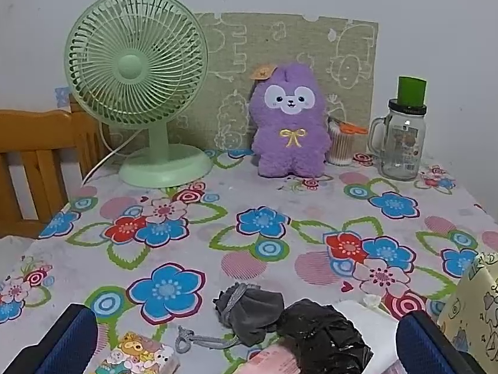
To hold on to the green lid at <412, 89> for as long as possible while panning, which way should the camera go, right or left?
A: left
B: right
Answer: B
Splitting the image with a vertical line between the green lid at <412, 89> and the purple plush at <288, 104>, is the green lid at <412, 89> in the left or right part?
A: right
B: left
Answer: A
